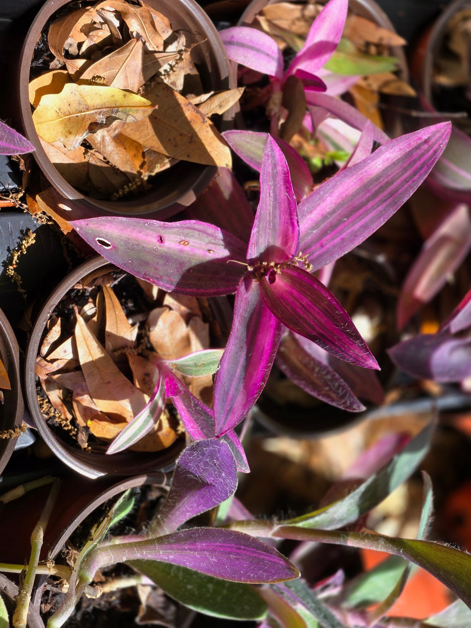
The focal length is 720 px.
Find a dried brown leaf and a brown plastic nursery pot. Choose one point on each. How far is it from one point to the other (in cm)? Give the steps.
Dried brown leaf: pixel (85, 111), depth ≈ 36.0 cm
Brown plastic nursery pot: pixel (52, 438), depth ≈ 36.6 cm
Offset across the image ≈ 16.6 cm
Depth offset = 36.6 − 36.0 = 0.6 cm
Total distance = √(offset across the image² + depth offset²) = √(16.6² + 0.6²) = 16.6 cm
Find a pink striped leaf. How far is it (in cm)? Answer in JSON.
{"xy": [169, 252], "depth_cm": 36.6}
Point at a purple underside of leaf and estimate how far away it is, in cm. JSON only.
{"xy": [210, 556], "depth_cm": 36.5}
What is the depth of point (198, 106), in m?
0.388
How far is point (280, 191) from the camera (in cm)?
35.9
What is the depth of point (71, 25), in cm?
35.7
